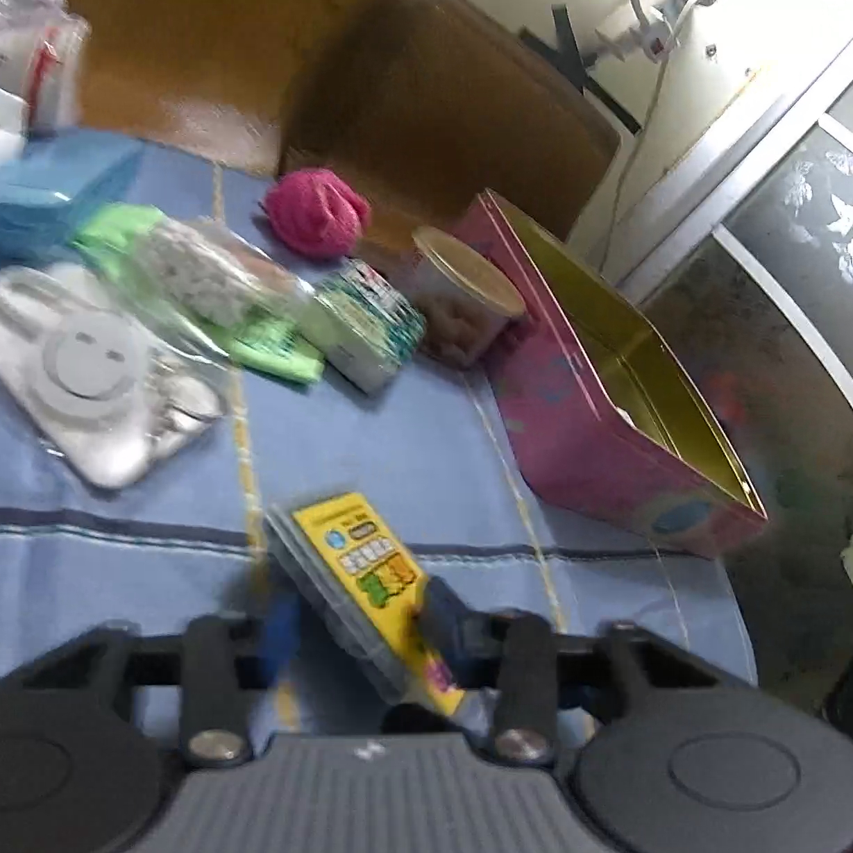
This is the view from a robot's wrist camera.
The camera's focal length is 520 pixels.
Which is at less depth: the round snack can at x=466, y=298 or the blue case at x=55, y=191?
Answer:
Going with the blue case.
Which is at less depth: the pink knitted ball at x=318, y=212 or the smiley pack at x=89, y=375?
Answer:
Going with the smiley pack.
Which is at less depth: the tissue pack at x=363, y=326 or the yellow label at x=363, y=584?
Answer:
Going with the yellow label.
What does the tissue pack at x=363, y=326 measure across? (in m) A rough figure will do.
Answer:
I'd estimate 0.06 metres.
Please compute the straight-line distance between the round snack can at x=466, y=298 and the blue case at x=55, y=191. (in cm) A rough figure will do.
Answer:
Just about 23 centimetres.
